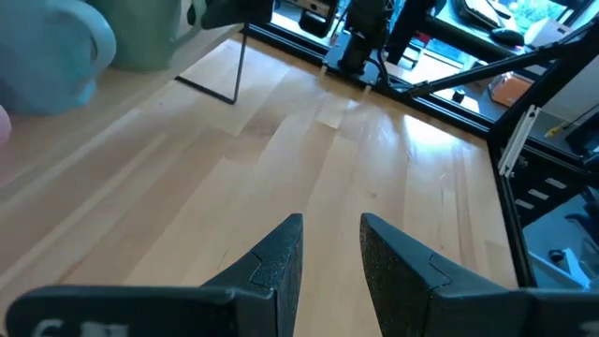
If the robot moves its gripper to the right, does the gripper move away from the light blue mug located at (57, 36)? yes
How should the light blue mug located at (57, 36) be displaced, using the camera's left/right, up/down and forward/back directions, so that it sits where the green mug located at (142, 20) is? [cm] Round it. right 2 cm, then up 4 cm, then forward 6 cm
